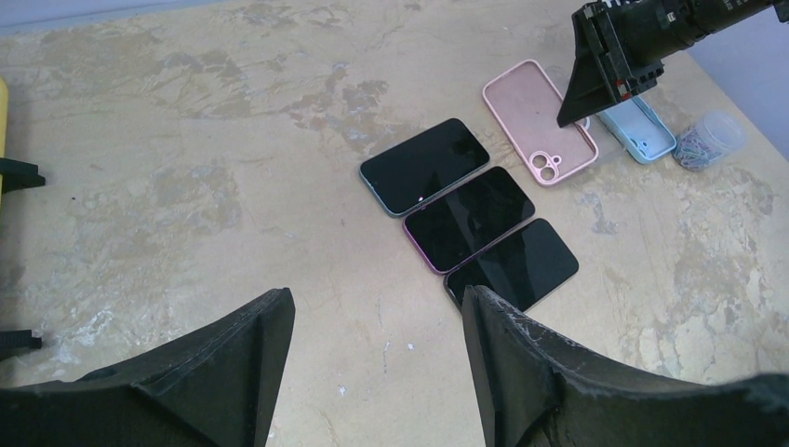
### From where this photo was taken, how far away is the dark phone at pixel (412, 171) in centimeters? Just the number.
43.0

### Does the dark phone at pixel (412, 171) measure less than 13cm from side to side?
yes

### Find the distance between the blue case at pixel (631, 120) and the camera. Report lengths in centimeters. Just the number.
53.5

